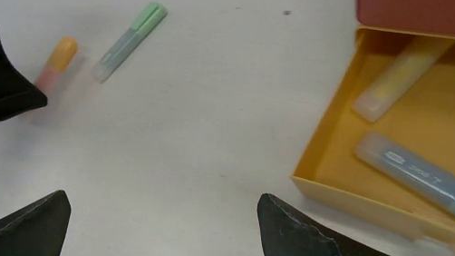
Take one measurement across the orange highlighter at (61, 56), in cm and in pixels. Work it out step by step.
True span ≈ 7.4 cm
Edge pixels: (40, 89), (73, 38)
Span in pixels = √((73 − 40)² + (89 − 38)²) = 61 px
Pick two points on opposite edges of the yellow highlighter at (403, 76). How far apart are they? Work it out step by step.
True span ≈ 2.3 cm
Edge pixels: (391, 64), (413, 85)
Span in pixels = √((413 − 391)² + (85 − 64)²) = 30 px
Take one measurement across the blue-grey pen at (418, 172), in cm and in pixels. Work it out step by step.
True span ≈ 2.2 cm
Edge pixels: (410, 188), (426, 160)
Span in pixels = √((426 − 410)² + (188 − 160)²) = 32 px
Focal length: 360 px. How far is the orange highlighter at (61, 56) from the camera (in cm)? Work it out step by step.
Distance from the camera = focal length × true span / span in pixels = 360 × 7.4 / 61 = 43.7 cm
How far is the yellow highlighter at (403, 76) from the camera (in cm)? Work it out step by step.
Distance from the camera = focal length × true span / span in pixels = 360 × 2.3 / 30 = 27.6 cm
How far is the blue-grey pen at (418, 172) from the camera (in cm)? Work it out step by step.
Distance from the camera = focal length × true span / span in pixels = 360 × 2.2 / 32 = 24.8 cm
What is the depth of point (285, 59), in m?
0.34
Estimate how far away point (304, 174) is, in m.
0.27
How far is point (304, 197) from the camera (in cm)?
29.4
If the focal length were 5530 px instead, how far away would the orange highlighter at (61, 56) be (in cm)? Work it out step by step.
Distance from the camera = focal length × true span / span in pixels = 5530 × 7.4 / 61 = 670.9 cm
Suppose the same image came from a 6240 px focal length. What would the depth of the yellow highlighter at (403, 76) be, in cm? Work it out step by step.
Distance from the camera = focal length × true span / span in pixels = 6240 × 2.3 / 30 = 478.4 cm
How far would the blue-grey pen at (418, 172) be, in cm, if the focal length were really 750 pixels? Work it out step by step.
Distance from the camera = focal length × true span / span in pixels = 750 × 2.2 / 32 = 51.6 cm
